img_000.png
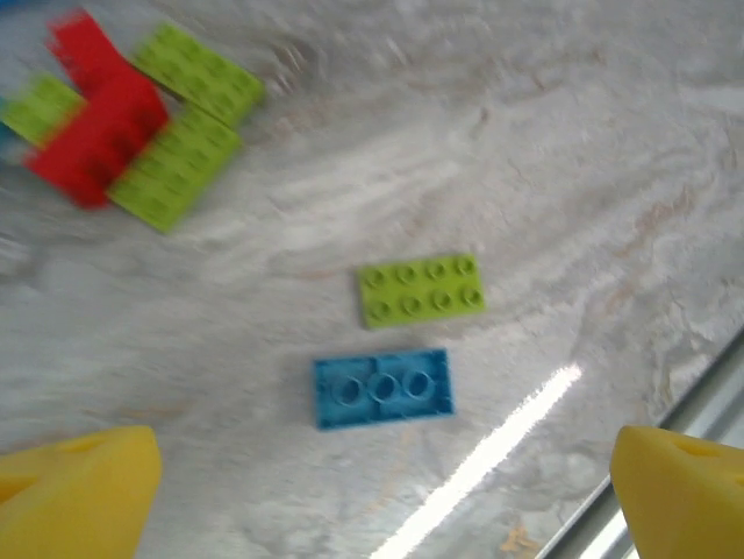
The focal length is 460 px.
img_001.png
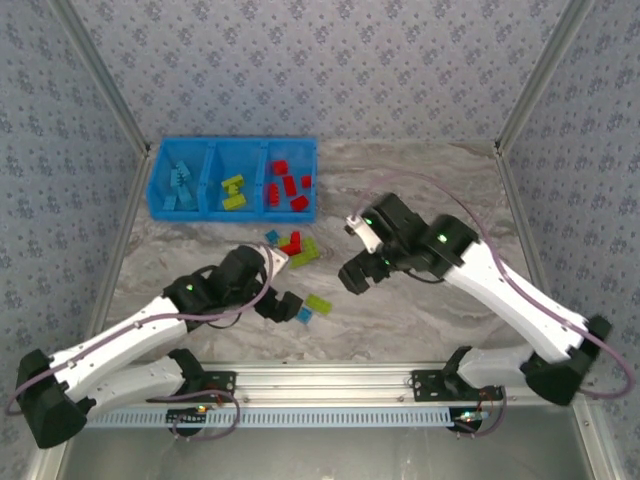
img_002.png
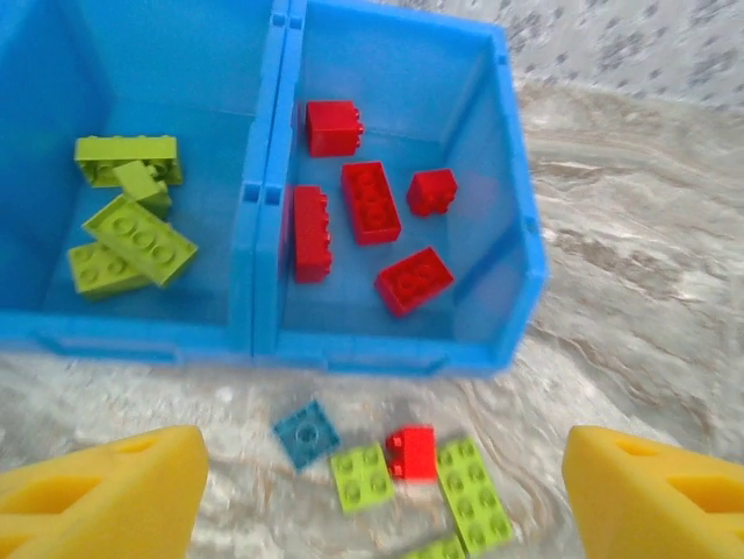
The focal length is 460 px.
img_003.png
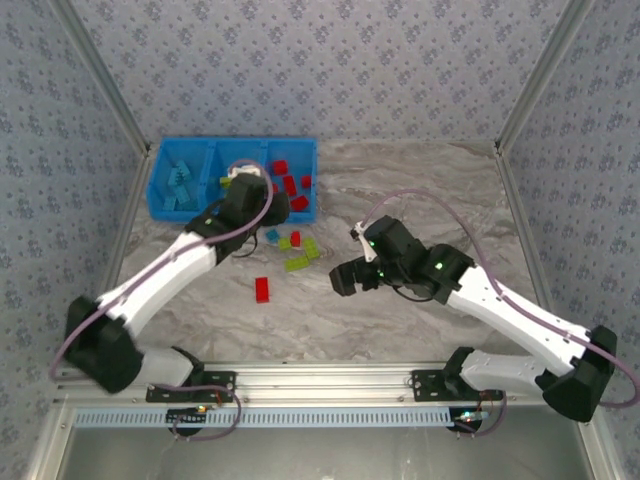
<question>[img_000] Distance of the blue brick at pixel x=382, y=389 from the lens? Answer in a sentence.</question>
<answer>Measured from the camera, the blue brick at pixel x=382, y=389 is 213 mm away.</answer>
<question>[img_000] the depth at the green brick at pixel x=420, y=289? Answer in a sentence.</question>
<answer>The z-distance from the camera to the green brick at pixel x=420, y=289 is 235 mm.</answer>
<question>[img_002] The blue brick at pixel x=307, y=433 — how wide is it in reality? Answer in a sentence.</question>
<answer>The estimated width of the blue brick at pixel x=307, y=433 is 30 mm.</answer>
